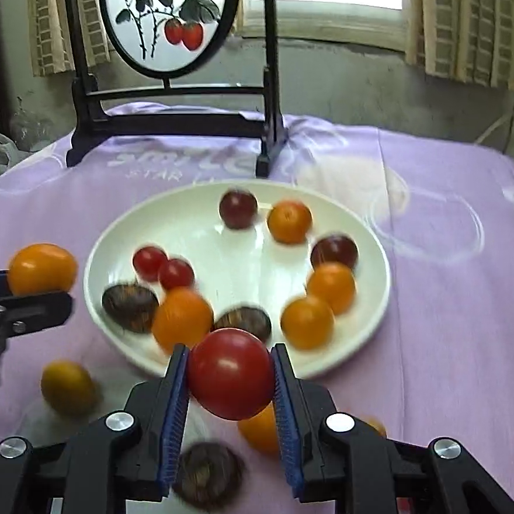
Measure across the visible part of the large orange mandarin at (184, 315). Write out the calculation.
True size ≈ 4.3 cm
Edge pixels: (158, 342), (202, 298)
Size in the image = √((202 - 158)² + (342 - 298)²) = 62 px
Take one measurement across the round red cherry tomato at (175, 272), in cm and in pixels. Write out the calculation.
True size ≈ 2.9 cm
Edge pixels: (158, 276), (193, 270)
Size in the image = √((193 - 158)² + (276 - 270)²) = 36 px
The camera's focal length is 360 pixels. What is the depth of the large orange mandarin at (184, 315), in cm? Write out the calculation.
Depth = focal length · true size / size in the image = 360 · 4.3 / 62 = 25.0 cm
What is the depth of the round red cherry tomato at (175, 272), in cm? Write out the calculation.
Depth = focal length · true size / size in the image = 360 · 2.9 / 36 = 29.0 cm
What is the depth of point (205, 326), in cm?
23.4
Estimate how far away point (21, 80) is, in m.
1.287
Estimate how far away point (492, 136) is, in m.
0.836
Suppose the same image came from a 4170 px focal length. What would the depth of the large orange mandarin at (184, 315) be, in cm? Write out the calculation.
Depth = focal length · true size / size in the image = 4170 · 4.3 / 62 = 289.2 cm
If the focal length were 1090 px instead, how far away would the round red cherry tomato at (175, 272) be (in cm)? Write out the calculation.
Depth = focal length · true size / size in the image = 1090 · 2.9 / 36 = 87.8 cm
